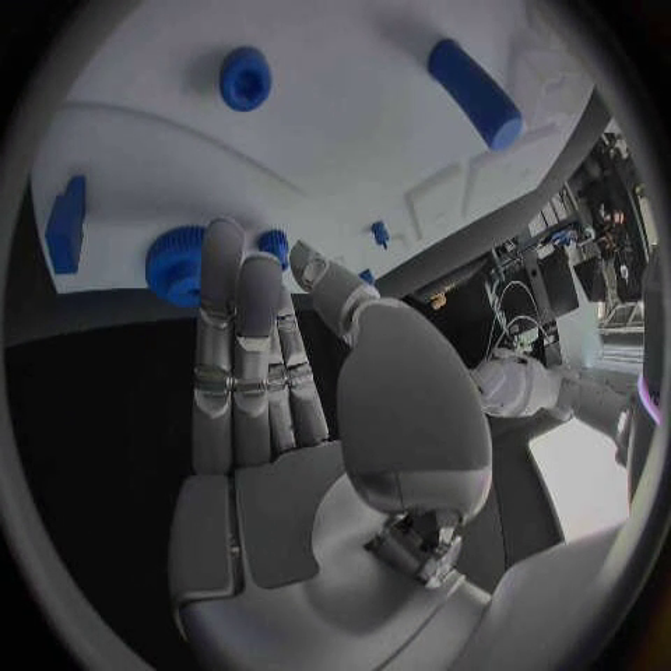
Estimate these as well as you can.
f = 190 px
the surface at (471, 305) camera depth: 214 cm
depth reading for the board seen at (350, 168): 9 cm
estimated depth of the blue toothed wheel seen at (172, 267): 9 cm
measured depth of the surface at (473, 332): 216 cm
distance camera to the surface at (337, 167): 9 cm
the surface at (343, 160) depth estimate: 9 cm
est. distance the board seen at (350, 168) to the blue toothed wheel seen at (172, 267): 12 cm
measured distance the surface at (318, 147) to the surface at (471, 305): 284 cm
